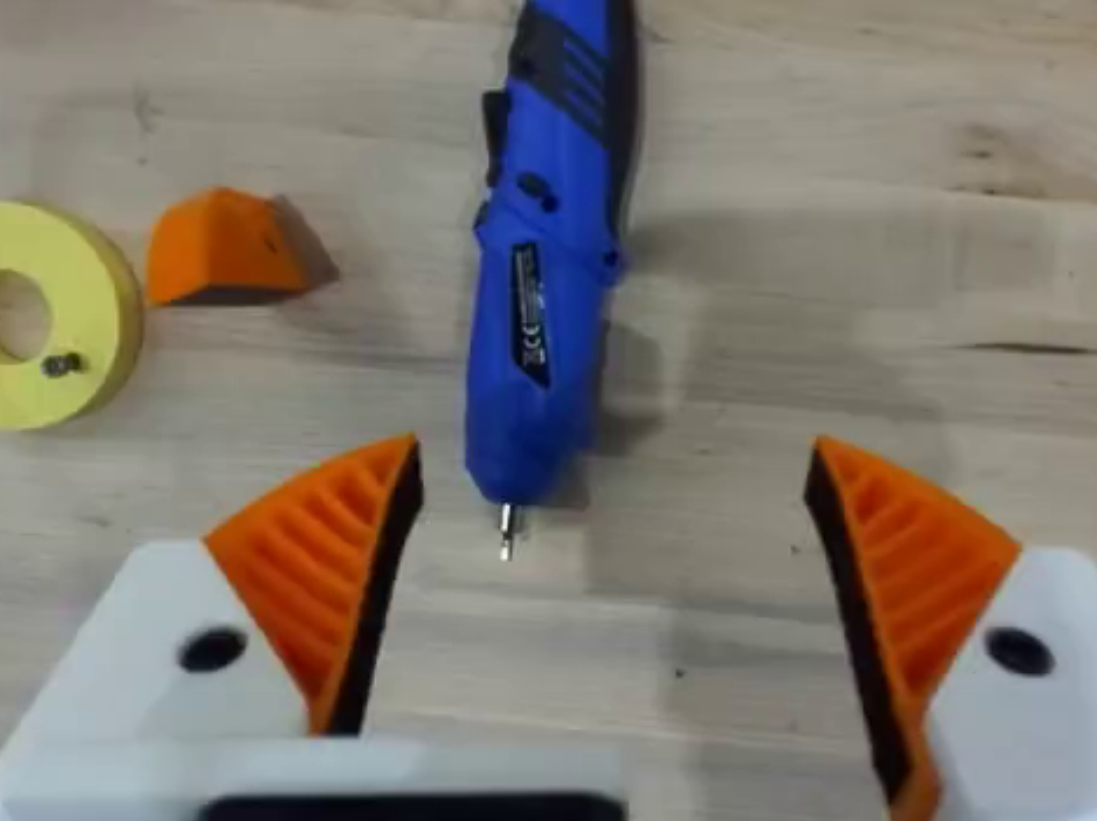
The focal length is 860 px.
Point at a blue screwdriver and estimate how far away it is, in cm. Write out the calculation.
Position in the image: (564, 106)
Edges: (479, 275), (613, 283)
Size in pixels = √((613 - 479)² + (283 - 275)²) = 134 px
Actual size ≈ 4.9 cm
Distance from the camera = focal length · actual size / size in pixels = 860 · 4.9 / 134 = 31.4 cm
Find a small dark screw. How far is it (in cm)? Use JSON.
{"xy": [59, 363], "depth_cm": 32.6}
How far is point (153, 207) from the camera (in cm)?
34.4
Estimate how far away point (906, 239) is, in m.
0.344
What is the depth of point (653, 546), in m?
0.361
